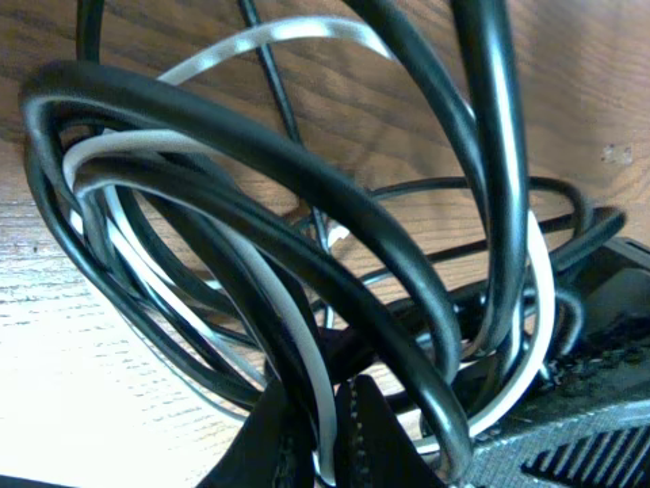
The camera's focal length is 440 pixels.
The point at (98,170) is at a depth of 8.2cm.
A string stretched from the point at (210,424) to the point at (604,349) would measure 14.0cm.
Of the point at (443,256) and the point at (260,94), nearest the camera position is the point at (260,94).
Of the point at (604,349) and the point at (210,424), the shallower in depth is the point at (604,349).
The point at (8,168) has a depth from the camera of 11.0cm.
